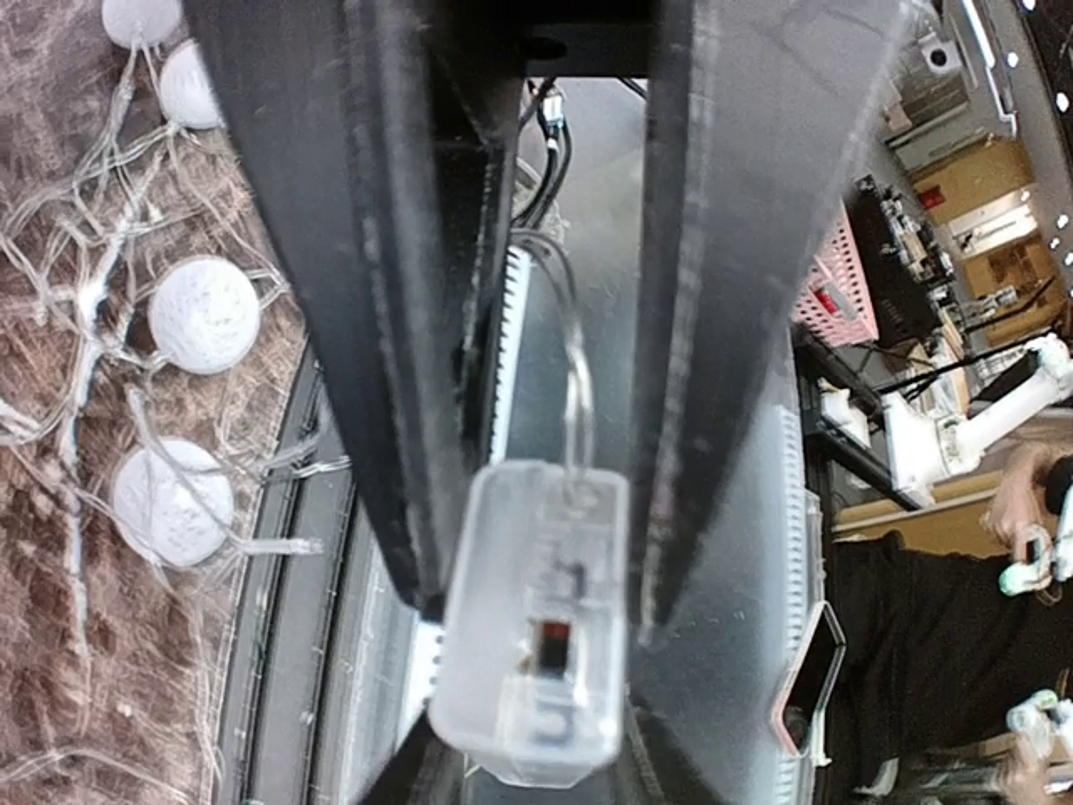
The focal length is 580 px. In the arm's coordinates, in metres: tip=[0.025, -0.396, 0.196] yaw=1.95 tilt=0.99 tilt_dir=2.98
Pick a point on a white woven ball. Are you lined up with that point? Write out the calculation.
White woven ball: at (203, 309)
Going straight down, the gripper lands at: (280, 647)
Gap right in the image: about -0.060 m
Gap up in the image: about 0.138 m
Image right, in the arm's axes = (cos(yaw), sin(yaw)) = (cos(1.95), sin(1.95)) = (-0.370, 0.929)
Image up, in the arm's axes = (-sin(yaw), cos(yaw)) = (-0.929, -0.370)
Move = gap right * image right + gap up * image up = -0.060 * (-0.370, 0.929) + 0.138 * (-0.929, -0.370) = (-0.106, -0.107) m
Target = tip + move = (0.025, -0.396) + (-0.106, -0.107) = (-0.081, -0.503) m
Distance to move = sqrt((-0.106)^2 + (-0.107)^2) = 0.151 m
Lined up (within 0.02 m)? 0.151 >= 0.02, so no
